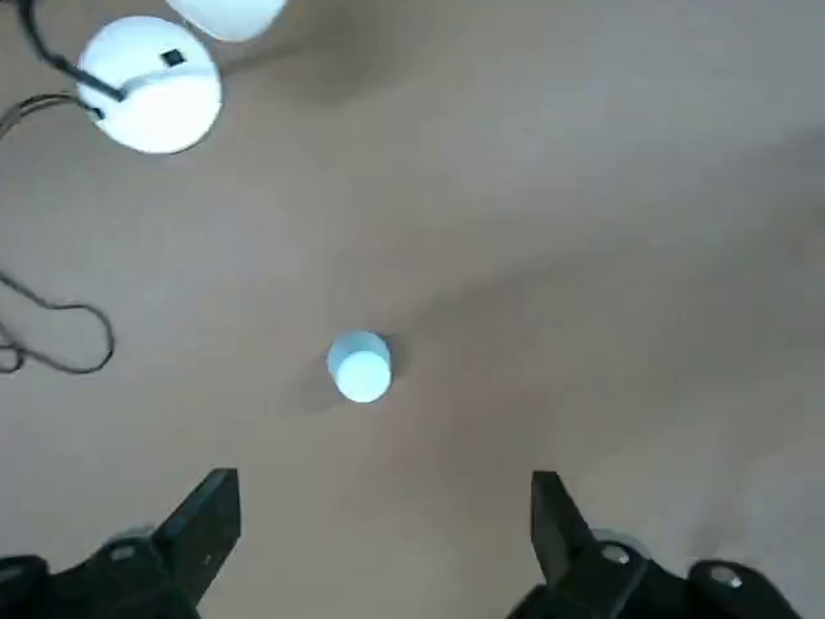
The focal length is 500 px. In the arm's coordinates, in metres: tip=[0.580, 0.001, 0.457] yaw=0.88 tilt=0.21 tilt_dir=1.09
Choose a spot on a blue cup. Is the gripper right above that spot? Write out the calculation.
Blue cup: at (360, 366)
Spot straight below the gripper: (337, 327)
Error right in the picture: about 0.020 m
Error up in the picture: about -0.034 m
Picture right, in the arm's axes = (cos(yaw), sin(yaw)) = (cos(0.88), sin(0.88)) = (0.637, 0.771)
Picture up, in the arm's axes = (-sin(yaw), cos(yaw)) = (-0.771, 0.637)
Move = error right * picture right + error up * picture up = 0.020 * (0.637, 0.771) + (-0.034) * (-0.771, 0.637) = (0.039, -0.006) m
New position = tip + move = (0.580, 0.001) + (0.039, -0.006) = (0.619, -0.005) m
Distance to move = sqrt(0.039^2 + (-0.006)^2) = 0.039 m
Lined up (within 0.02 m)? 0.039 >= 0.02, so no
